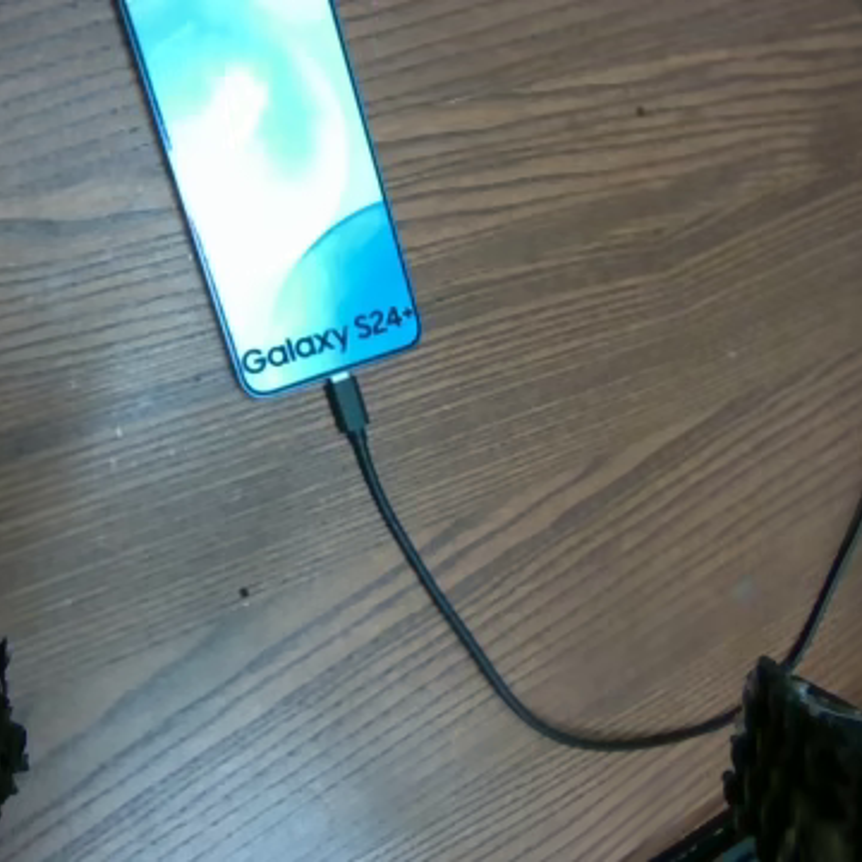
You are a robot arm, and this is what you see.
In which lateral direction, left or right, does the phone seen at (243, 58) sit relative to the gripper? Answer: left
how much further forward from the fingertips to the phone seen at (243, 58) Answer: 232 mm
